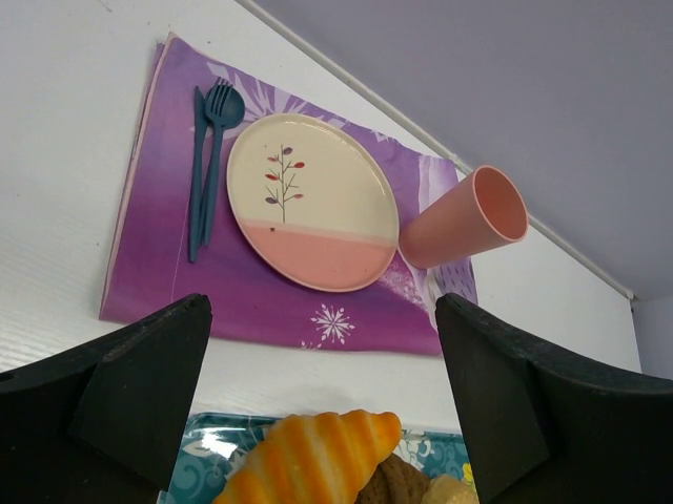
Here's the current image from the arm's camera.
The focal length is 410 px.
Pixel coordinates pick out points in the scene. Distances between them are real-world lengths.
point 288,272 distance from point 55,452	32.1cm.
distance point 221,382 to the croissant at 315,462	10.0cm.
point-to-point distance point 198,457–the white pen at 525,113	Not in frame.
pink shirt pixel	Not in view.
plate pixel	312,198
